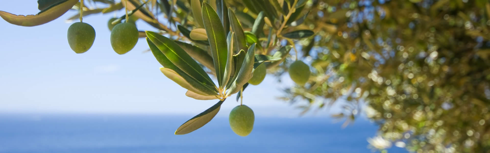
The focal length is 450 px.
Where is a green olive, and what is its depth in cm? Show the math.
Location: (124, 37)
Opposite edges: (117, 53), (131, 23)
Span in pixels = √((131 − 117)² + (53 − 23)²) = 33 px
Actual span ≈ 2.4 cm
Distance from the camera = focal length × actual span ÷ span in pixels = 450 × 2.4 ÷ 33 = 32.7 cm
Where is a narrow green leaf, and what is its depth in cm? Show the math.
Location: (180, 58)
Opposite edges: (147, 31), (214, 86)
Span in pixels = √((214 − 147)² + (86 − 31)²) = 87 px
Actual span ≈ 5.7 cm
Distance from the camera = focal length × actual span ÷ span in pixels = 450 × 5.7 ÷ 87 = 29.5 cm
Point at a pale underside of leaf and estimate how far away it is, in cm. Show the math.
Location: (183, 81)
Opposite edges: (159, 68), (217, 94)
Span in pixels = √((217 − 159)² + (94 − 68)²) = 64 px
Actual span ≈ 3.8 cm
Distance from the camera = focal length × actual span ÷ span in pixels = 450 × 3.8 ÷ 64 = 26.7 cm
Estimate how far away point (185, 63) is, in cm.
29.8
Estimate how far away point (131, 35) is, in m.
0.33
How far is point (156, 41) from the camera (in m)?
0.28
